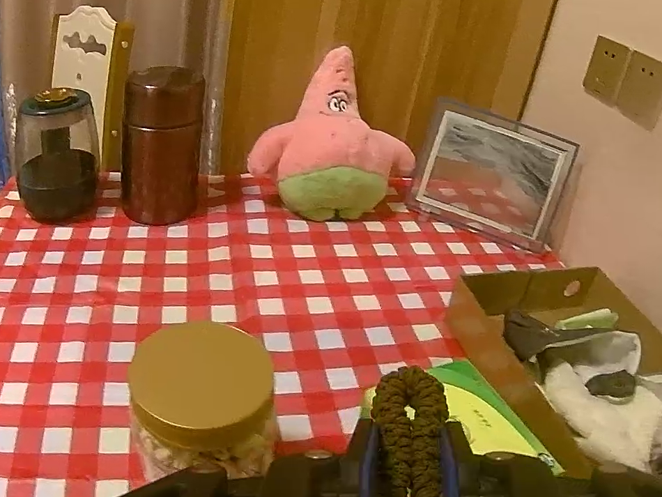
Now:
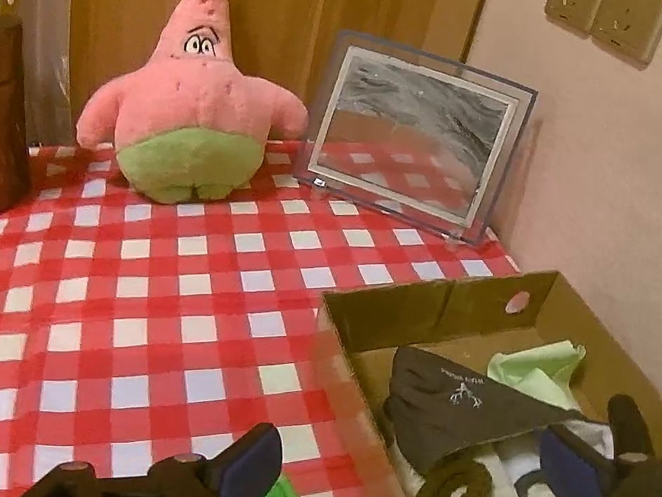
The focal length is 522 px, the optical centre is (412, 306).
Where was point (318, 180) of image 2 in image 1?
[423, 207]
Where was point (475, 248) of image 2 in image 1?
[538, 255]
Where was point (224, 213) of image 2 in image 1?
[361, 229]
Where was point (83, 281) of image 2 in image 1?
[272, 273]
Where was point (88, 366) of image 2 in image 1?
[292, 324]
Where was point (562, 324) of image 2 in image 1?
[603, 300]
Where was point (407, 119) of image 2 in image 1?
[488, 164]
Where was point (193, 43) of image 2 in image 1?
[334, 103]
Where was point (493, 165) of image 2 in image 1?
[550, 197]
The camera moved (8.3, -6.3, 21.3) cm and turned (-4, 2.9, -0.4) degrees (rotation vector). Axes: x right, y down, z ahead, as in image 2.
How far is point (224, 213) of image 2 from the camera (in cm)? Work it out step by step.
In image 1: (361, 229)
Lens distortion: too large to triangulate
Estimated depth ≈ 49.4 cm
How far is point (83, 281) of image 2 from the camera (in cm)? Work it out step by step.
In image 1: (272, 273)
Lens distortion: too large to triangulate
Estimated depth ≈ 37.9 cm
